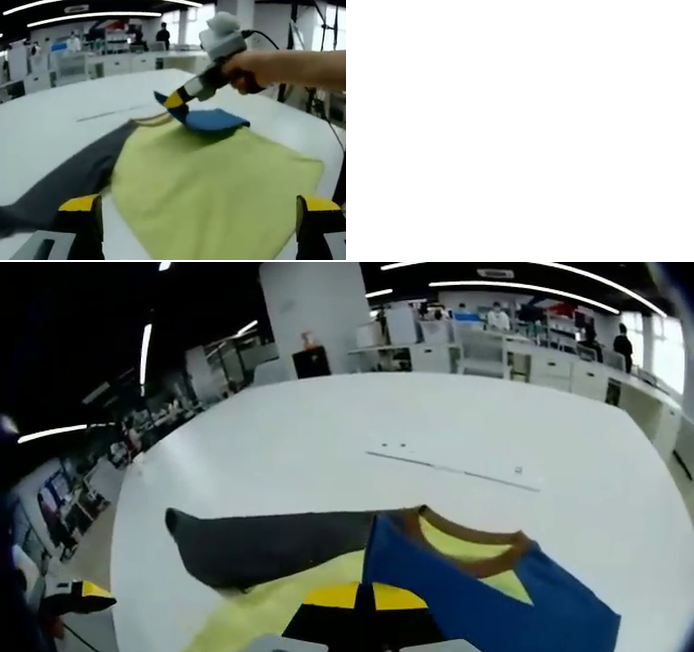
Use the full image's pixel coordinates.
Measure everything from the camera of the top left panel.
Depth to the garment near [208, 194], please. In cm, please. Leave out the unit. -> 24.7
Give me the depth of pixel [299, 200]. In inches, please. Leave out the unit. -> 3.2
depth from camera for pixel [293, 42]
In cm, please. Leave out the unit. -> 65.5
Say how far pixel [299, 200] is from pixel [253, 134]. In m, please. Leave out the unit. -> 0.346
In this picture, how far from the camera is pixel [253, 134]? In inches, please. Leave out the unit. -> 15.8
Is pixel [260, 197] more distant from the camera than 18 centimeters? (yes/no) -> yes
